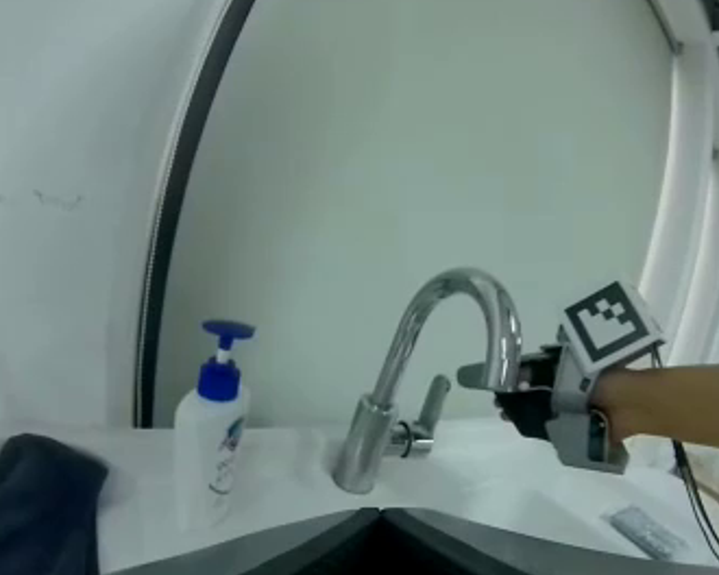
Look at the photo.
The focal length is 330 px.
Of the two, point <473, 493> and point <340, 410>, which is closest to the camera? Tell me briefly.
Point <473, 493>, by the look of it.
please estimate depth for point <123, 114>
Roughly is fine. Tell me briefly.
Roughly 22 centimeters from the viewpoint.
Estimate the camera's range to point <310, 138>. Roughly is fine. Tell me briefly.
Depth: 46 centimeters.
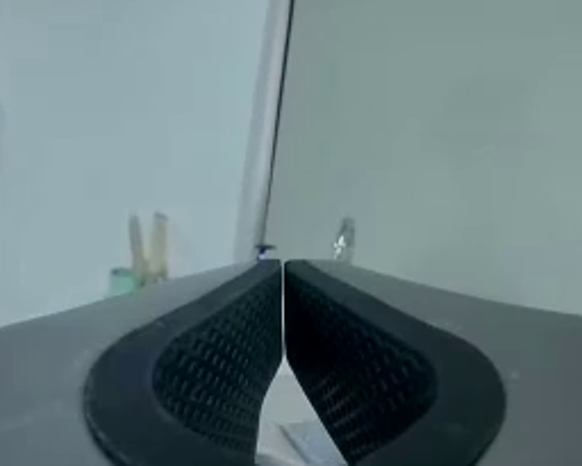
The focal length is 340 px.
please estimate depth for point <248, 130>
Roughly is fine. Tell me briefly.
Roughly 80 centimeters from the viewpoint.
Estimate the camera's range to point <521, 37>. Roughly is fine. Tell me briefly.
Depth: 77 centimeters.
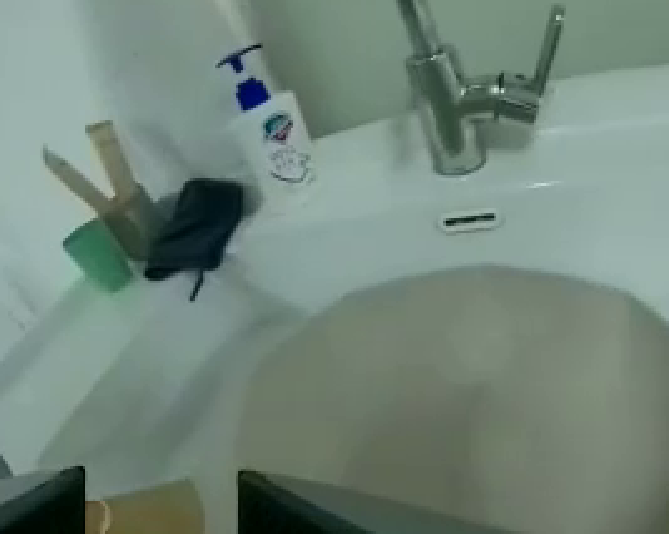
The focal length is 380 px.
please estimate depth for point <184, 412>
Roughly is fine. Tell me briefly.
Roughly 35 centimeters from the viewpoint.
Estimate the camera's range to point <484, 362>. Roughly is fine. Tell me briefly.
Depth: 34 centimeters.
